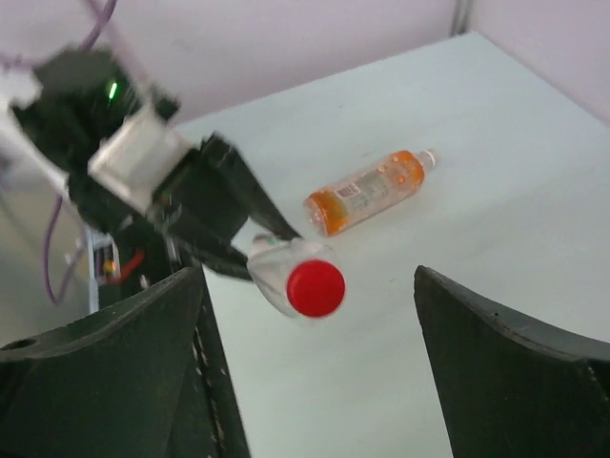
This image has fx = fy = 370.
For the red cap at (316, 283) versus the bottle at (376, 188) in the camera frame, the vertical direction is down.
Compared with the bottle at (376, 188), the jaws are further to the left in the image.
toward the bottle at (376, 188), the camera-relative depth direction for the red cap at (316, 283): farther
